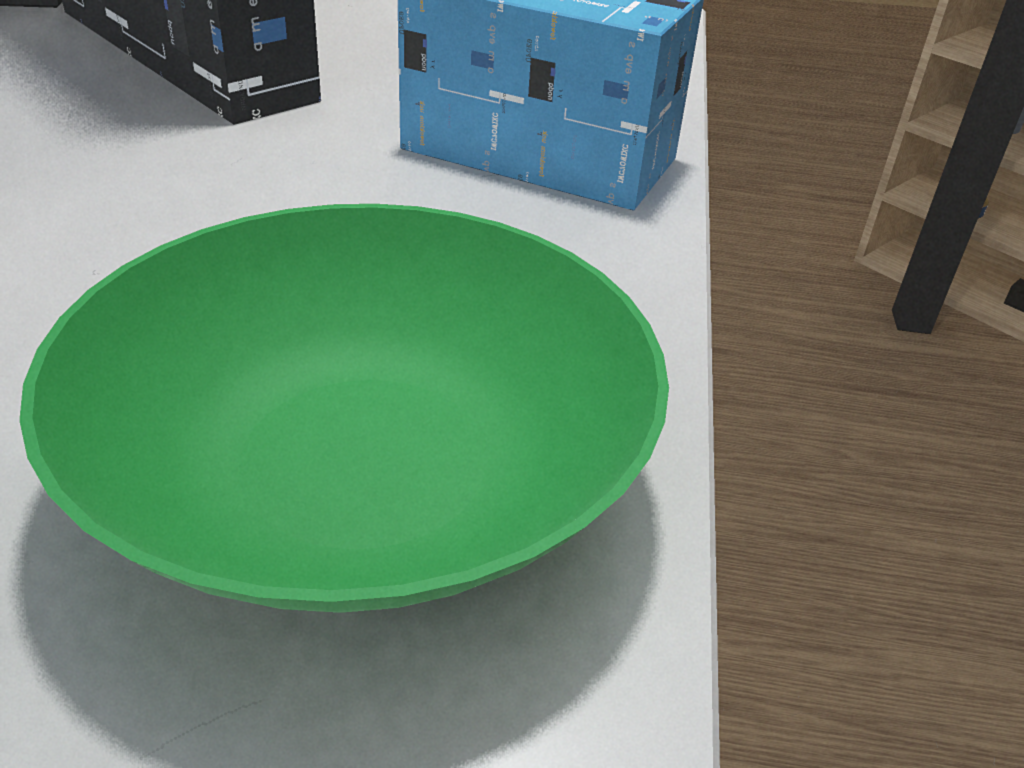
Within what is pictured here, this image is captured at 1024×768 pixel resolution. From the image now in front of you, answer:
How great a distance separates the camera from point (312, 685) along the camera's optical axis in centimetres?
23.1

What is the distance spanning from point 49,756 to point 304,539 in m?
0.079

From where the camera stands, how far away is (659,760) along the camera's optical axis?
22.1 centimetres

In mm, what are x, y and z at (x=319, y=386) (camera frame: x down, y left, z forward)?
(1, 64, 314)

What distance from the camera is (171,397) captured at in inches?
11.39

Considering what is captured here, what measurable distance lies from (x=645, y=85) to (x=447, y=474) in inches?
7.95

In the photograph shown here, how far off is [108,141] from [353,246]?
0.199 m

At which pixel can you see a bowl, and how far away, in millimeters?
[344, 405], 307 millimeters

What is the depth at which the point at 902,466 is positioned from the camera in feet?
5.190

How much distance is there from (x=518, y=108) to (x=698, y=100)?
0.157 m

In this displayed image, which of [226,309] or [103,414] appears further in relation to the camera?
[226,309]

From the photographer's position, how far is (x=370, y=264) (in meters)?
0.331

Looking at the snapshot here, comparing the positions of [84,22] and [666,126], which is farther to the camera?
[84,22]

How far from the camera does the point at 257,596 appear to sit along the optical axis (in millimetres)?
197

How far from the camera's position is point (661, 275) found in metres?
0.388

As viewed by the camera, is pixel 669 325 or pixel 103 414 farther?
pixel 669 325

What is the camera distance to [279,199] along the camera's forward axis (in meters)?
0.420

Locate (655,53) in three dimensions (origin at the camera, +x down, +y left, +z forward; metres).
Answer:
(-0.135, -0.058, 0.385)
